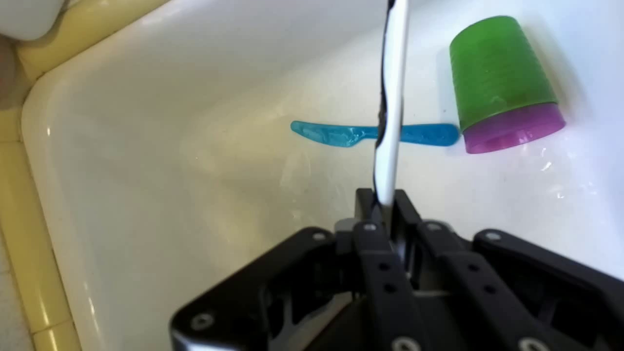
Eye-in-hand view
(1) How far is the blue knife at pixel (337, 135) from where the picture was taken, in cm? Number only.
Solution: 38.6
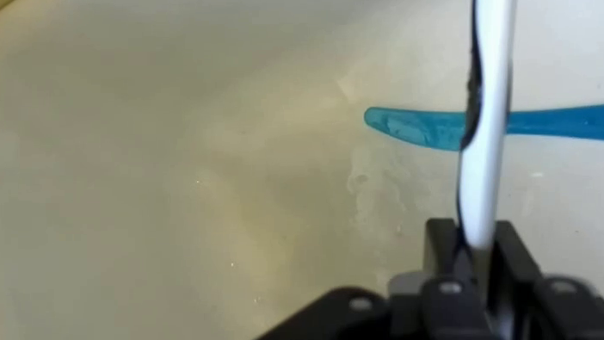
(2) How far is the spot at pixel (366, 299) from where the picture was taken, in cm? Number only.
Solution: 11.9
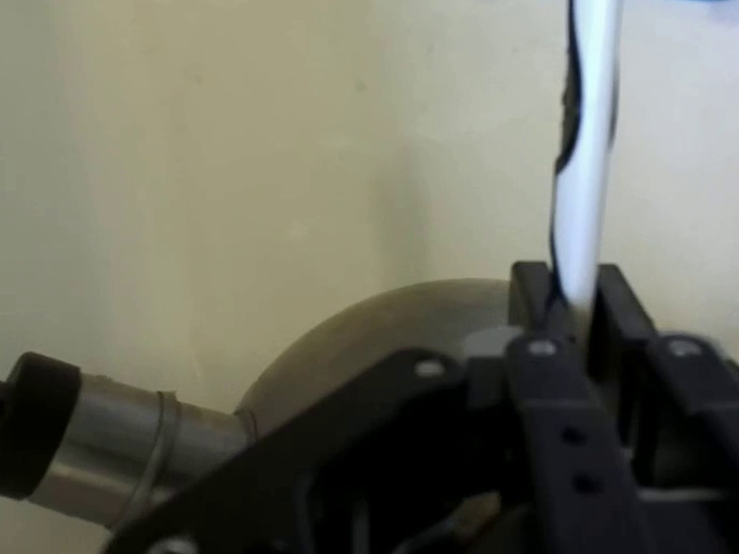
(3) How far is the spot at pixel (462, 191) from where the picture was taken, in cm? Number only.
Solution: 33.6
